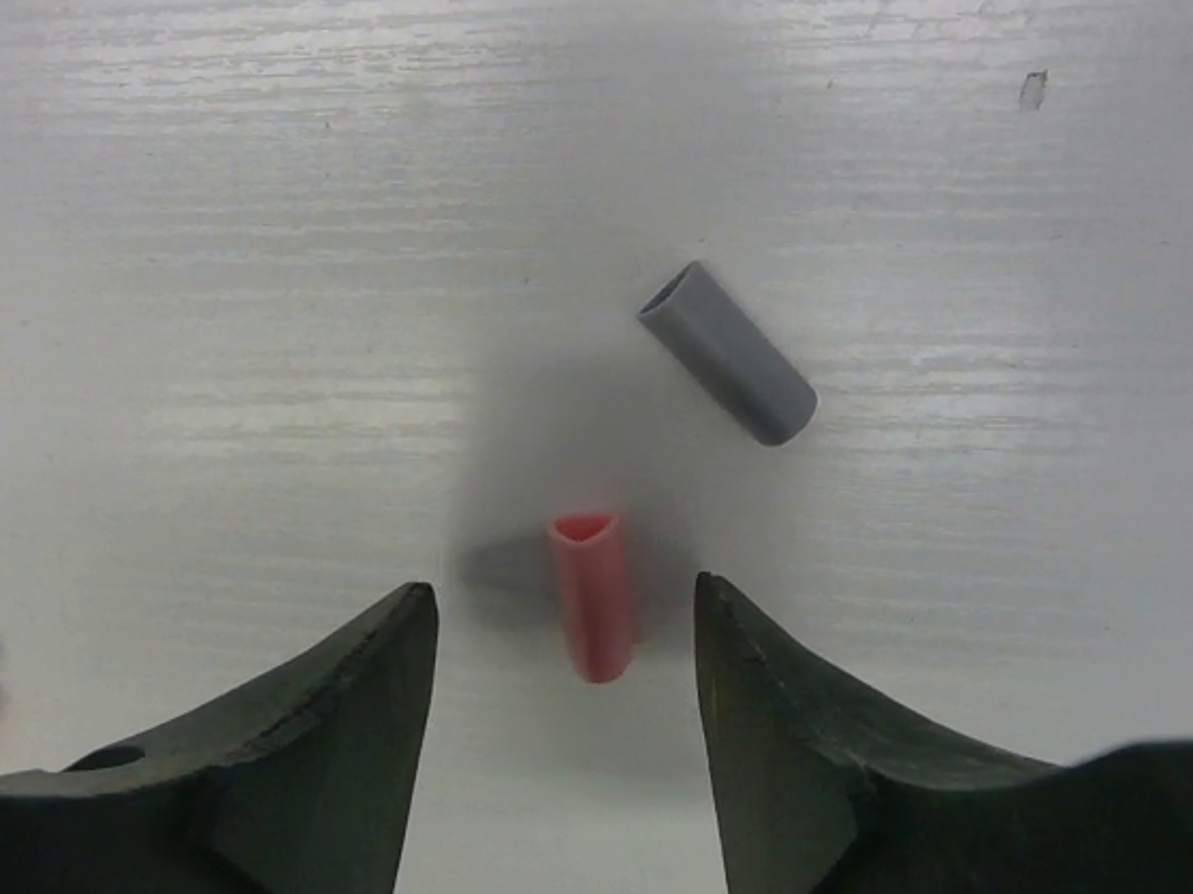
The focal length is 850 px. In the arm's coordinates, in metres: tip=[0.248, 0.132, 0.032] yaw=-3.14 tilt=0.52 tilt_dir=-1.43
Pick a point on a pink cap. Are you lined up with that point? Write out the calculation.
Pink cap: at (596, 613)
Spot straight below the gripper: (565, 589)
Error right in the picture ~ 0.006 m
Error up in the picture ~ -0.005 m
Picture right, in the arm's axes = (cos(yaw), sin(yaw)) = (cos(-3.14), sin(-3.14)) = (-1.000, -0.002)
Picture up, in the arm's axes = (-sin(yaw), cos(yaw)) = (0.002, -1.000)
Move = error right * picture right + error up * picture up = 0.006 * (-1.000, -0.002) + (-0.005) * (0.002, -1.000) = (-0.006, 0.005) m
New position = tip + move = (0.248, 0.132) + (-0.006, 0.005) = (0.242, 0.137) m
Length of the move = sqrt((-0.006)**2 + 0.005**2) = 0.008 m
Lined up (within 0.02 m)? 0.008 < 0.02, so yes
